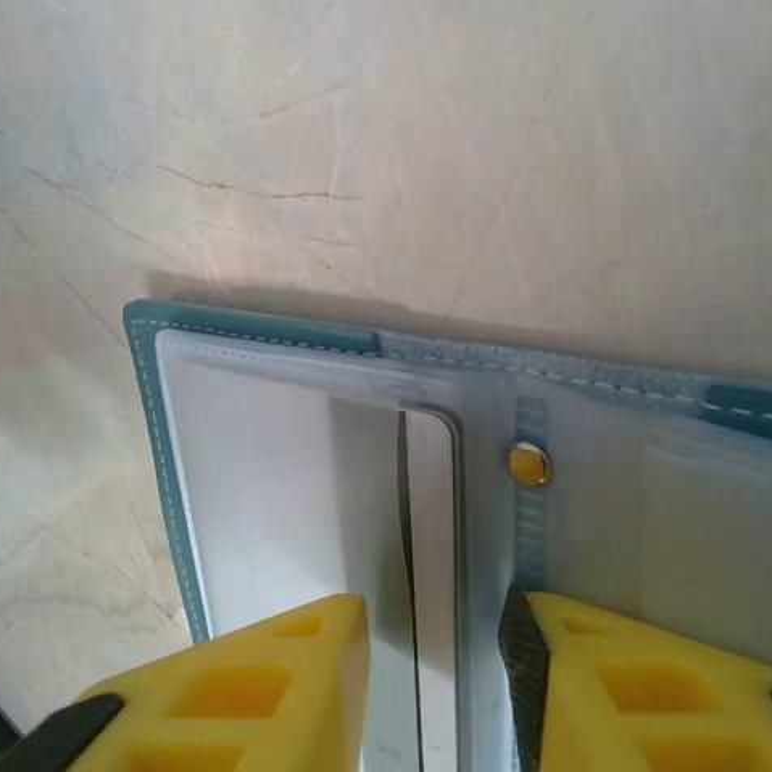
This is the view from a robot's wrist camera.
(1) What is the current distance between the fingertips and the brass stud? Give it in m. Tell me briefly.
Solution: Something like 0.031 m.
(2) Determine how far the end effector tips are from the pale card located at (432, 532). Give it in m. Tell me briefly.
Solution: About 0.015 m straight-line.
